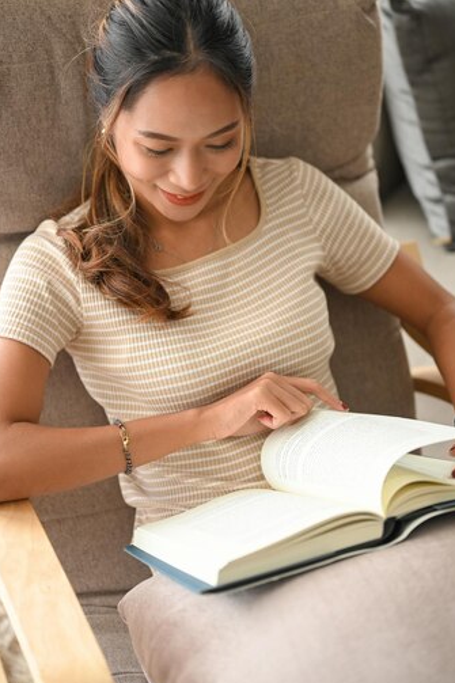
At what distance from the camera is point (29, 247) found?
1471 mm

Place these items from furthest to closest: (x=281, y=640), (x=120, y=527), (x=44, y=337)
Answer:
(x=120, y=527) → (x=44, y=337) → (x=281, y=640)

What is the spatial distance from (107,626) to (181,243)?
521mm

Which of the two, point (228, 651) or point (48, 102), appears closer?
point (228, 651)

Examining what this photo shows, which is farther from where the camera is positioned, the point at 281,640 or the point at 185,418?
the point at 185,418

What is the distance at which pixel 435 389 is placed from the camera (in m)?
1.81

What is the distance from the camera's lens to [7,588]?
1.21 m

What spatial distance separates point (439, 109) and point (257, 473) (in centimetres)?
93

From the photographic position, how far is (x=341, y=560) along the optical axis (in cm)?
122

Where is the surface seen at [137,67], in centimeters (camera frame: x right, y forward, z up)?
(-10, 134, 31)

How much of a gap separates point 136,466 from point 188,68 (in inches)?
18.3

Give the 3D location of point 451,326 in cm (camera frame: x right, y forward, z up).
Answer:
(30, 160, 2)

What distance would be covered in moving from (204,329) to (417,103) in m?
0.87

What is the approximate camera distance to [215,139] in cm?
138

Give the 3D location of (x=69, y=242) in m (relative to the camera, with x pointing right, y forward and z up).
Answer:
(-0.19, 1.46, 0.12)

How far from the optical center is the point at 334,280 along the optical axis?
1634 mm

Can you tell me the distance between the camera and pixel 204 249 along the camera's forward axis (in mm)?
1515

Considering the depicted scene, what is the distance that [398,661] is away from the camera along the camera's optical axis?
111cm

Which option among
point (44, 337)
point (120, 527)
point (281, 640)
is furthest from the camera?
point (120, 527)

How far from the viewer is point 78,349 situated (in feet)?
4.87

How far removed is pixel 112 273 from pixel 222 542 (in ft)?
1.32

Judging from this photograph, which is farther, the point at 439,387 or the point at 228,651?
the point at 439,387

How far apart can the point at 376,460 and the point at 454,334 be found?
0.41 metres
